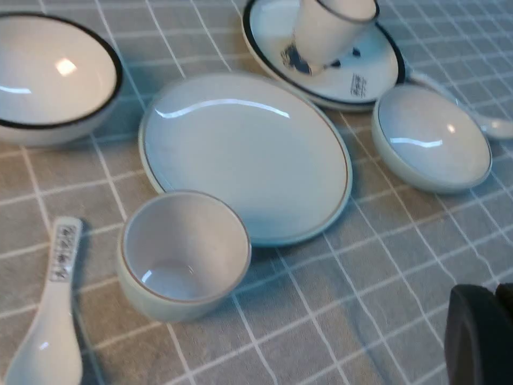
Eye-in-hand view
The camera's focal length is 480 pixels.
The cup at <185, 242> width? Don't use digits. three inches
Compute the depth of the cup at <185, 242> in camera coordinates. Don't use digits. thirteen inches
